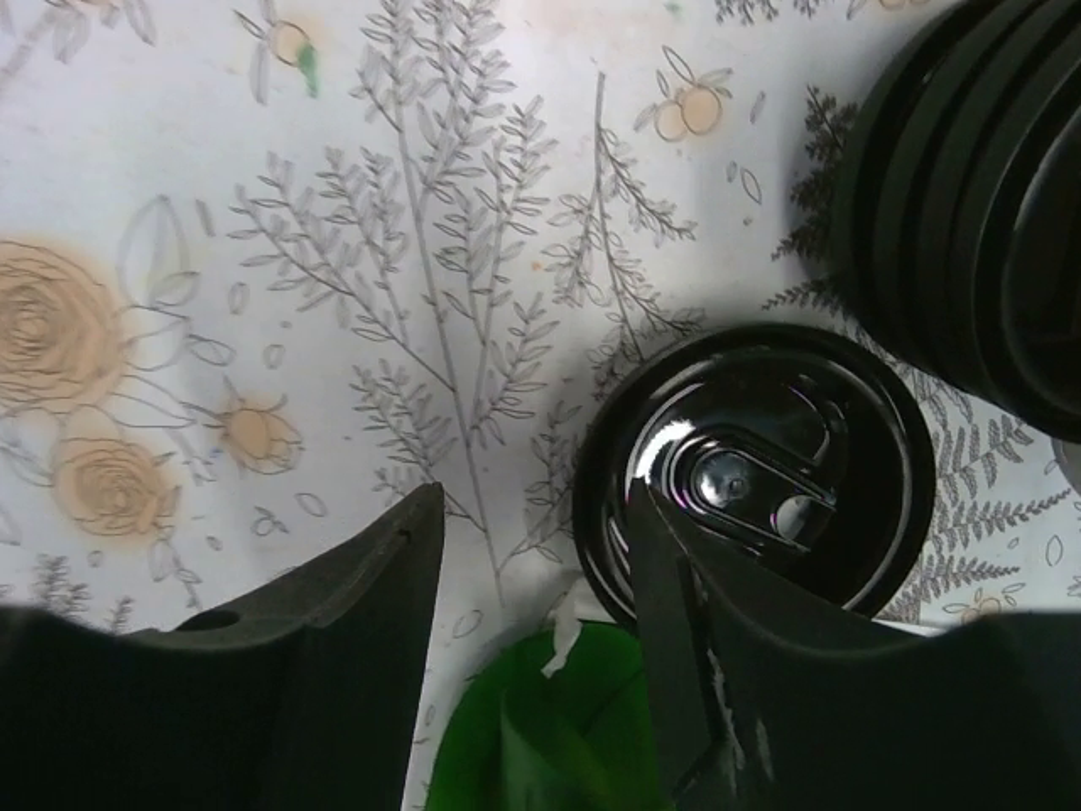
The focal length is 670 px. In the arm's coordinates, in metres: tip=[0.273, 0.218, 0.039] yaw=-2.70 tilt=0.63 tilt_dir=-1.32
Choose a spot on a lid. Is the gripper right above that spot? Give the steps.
Lid: at (774, 431)
Going straight down, the gripper lands at: (522, 459)
Gap right in the picture ~ 0.064 m
Gap up in the picture ~ 0.009 m
Picture right, in the arm's axes = (cos(yaw), sin(yaw)) = (cos(-2.70), sin(-2.70)) = (-0.904, -0.427)
Picture up, in the arm's axes = (-sin(yaw), cos(yaw)) = (0.427, -0.904)
Move = gap right * picture right + gap up * picture up = 0.064 * (-0.904, -0.427) + 0.009 * (0.427, -0.904) = (-0.054, -0.035) m
Target = tip + move = (0.273, 0.218) + (-0.054, -0.035) = (0.219, 0.183) m
Distance to move = sqrt((-0.054)**2 + (-0.035)**2) = 0.064 m
Lined up (within 0.02 m)? 0.064 >= 0.02, so no
